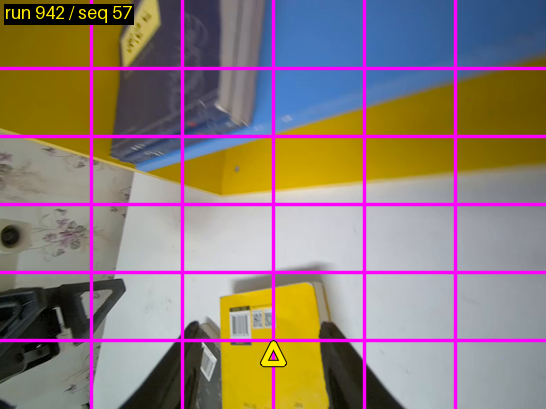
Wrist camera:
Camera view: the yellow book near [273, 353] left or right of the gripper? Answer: right
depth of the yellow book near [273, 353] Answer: 24.5 cm
